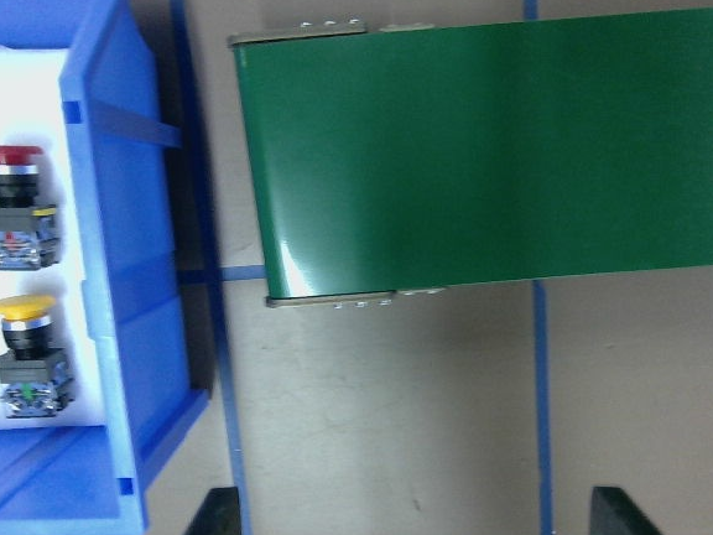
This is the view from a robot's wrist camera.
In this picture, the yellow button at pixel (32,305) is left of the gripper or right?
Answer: left
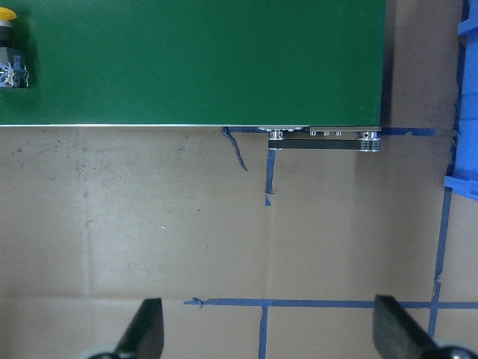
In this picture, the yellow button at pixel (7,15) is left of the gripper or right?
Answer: left
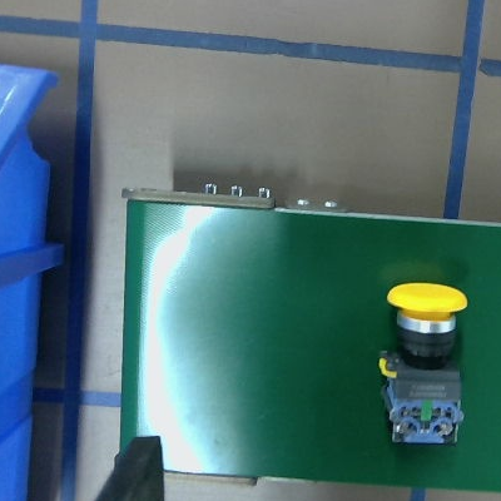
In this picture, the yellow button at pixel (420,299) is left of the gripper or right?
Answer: right
